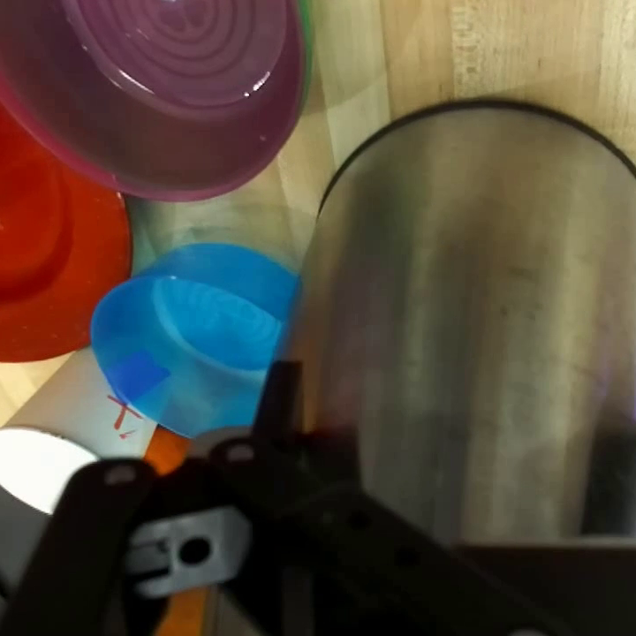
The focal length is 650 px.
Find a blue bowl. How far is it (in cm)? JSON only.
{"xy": [186, 323], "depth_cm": 36.5}
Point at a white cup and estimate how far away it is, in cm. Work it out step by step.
Pixel: (72, 427)
Opposite edges: (10, 491), (116, 398)
Apparent size = √((116 − 10)² + (491 − 398)²) = 141 px
Real size ≈ 7.3 cm
Distance = focal length × real size ÷ apparent size = 650 × 7.3 ÷ 141 = 33.7 cm
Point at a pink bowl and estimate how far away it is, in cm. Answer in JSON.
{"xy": [151, 85], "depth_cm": 25.1}
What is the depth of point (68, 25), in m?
0.241
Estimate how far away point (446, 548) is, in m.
0.085
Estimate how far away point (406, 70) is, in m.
0.241
